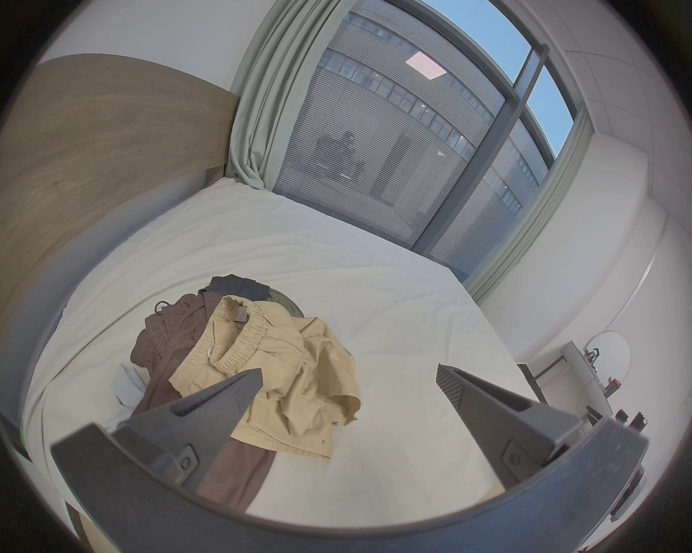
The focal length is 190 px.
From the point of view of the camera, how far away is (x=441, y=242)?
1.527 metres

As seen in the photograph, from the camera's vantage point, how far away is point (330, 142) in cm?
103.5

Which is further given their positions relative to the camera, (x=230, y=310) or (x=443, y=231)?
(x=443, y=231)

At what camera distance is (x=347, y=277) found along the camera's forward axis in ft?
2.344

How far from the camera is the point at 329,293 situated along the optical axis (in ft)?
1.952

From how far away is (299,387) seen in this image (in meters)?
0.274

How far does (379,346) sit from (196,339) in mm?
448

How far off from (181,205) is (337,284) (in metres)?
0.686

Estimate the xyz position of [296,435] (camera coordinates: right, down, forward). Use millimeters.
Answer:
(-80, 258, 244)

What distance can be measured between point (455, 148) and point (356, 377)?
162.9 centimetres

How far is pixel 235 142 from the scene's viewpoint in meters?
0.745

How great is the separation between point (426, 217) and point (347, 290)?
121.0cm

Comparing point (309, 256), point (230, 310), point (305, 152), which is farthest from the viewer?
point (305, 152)

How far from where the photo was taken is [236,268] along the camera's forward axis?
0.478 metres

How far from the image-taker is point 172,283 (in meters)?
0.340

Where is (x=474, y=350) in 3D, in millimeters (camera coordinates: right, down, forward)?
(615, 347, 754)

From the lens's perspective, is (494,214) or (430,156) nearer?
(430,156)

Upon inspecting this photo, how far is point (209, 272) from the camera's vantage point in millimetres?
419

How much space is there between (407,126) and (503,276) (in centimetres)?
177.4

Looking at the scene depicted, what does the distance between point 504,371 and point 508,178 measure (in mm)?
1550

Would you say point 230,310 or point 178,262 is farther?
point 178,262

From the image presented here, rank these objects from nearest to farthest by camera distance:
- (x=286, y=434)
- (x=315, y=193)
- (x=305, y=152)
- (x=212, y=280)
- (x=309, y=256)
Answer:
(x=286, y=434), (x=212, y=280), (x=309, y=256), (x=305, y=152), (x=315, y=193)

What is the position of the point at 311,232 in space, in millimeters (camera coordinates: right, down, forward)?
(-164, -217, 869)
